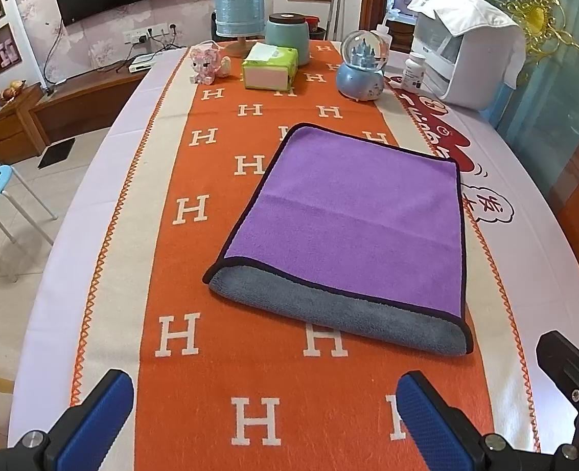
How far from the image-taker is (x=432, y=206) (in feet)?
1.398

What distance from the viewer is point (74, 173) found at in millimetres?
1616

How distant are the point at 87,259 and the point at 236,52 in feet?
2.331

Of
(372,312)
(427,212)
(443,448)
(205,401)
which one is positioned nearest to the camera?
(443,448)

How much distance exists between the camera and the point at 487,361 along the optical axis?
29.1 cm

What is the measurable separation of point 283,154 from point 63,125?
87.77 inches

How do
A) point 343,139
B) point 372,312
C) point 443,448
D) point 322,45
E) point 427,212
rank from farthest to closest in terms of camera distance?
point 322,45
point 343,139
point 427,212
point 372,312
point 443,448

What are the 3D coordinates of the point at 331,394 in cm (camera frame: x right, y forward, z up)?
(4.2, 26.8, -14.7)

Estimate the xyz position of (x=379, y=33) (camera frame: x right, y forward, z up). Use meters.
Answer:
(0.252, 0.701, 0.554)

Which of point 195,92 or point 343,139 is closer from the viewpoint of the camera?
point 343,139

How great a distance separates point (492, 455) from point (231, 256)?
32.5cm

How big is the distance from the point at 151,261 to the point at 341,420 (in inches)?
10.91

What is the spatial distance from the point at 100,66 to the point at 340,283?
2.535m

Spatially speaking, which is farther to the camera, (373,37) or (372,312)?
(373,37)

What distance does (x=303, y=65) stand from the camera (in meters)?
0.726

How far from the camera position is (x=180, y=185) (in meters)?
0.435

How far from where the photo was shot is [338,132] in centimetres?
51.6

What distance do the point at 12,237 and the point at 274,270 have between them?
1.782m

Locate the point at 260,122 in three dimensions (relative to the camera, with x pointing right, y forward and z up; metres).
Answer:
(-0.048, 0.545, 0.206)

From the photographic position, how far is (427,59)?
26.03 inches

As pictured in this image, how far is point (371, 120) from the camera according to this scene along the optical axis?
57.4cm

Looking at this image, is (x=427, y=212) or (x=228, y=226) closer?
(x=228, y=226)

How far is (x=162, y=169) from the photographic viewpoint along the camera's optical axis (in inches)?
18.14
